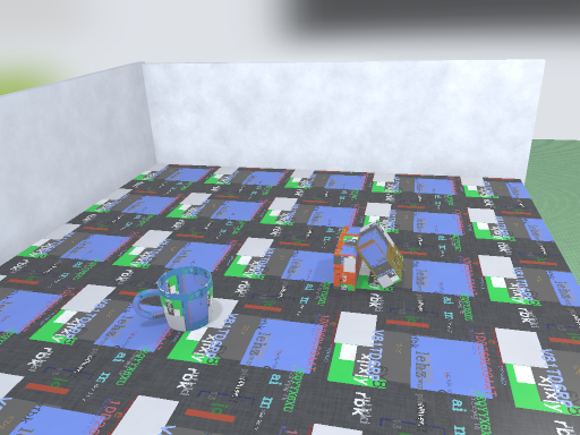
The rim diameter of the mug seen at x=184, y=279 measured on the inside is 7.4 cm.
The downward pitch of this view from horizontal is 24°.
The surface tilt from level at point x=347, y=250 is 2°.
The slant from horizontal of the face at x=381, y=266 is 90°.
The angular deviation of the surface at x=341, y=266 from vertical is 0°.
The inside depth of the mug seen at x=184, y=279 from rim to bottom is 6.4 cm.
